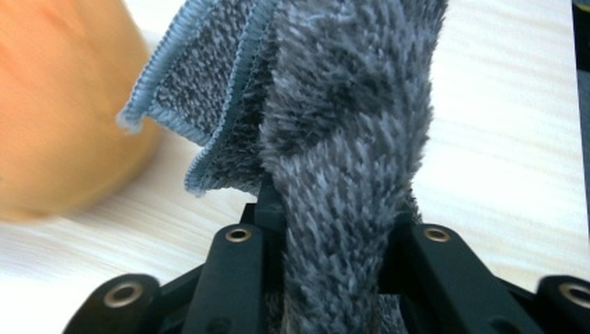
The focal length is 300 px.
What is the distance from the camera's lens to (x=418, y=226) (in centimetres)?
7.6

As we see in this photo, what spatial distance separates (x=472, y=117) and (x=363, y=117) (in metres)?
0.196

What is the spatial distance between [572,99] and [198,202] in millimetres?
290

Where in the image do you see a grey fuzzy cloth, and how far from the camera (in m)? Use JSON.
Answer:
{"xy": [348, 139], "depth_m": 0.070}

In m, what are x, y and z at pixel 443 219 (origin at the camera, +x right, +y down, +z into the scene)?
(0.095, 0.033, 0.192)

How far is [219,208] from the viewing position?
18.8 cm

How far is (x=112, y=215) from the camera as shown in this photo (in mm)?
184

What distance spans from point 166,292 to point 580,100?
1.025 feet

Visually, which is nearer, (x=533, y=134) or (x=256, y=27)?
(x=256, y=27)

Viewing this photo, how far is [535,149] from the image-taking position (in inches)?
8.46

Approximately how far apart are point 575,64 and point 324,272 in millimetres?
305

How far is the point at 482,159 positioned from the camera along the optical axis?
21.0cm

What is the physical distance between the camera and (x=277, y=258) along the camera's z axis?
76 mm

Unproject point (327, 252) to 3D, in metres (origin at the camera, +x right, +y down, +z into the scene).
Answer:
(0.008, 0.020, 0.070)

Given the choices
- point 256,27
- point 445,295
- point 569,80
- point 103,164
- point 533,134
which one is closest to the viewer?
point 445,295

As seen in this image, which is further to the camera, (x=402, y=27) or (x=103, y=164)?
(x=103, y=164)

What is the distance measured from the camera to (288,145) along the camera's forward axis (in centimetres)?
7.7

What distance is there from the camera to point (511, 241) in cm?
18.8
